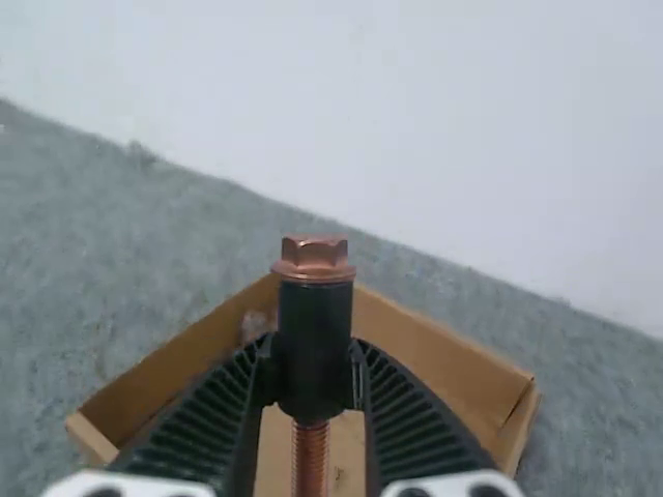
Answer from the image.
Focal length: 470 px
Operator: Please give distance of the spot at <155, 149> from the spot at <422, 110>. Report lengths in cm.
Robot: ~27.4 centimeters.
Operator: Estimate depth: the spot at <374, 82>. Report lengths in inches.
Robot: ~13.1 inches.
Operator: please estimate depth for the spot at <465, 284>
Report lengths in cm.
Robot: ~36.9 centimeters.
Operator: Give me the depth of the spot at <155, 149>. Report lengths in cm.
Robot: ~46.1 centimeters.
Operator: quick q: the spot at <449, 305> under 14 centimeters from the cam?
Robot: No.
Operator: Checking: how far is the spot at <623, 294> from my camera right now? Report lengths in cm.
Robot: ~33.2 centimeters.
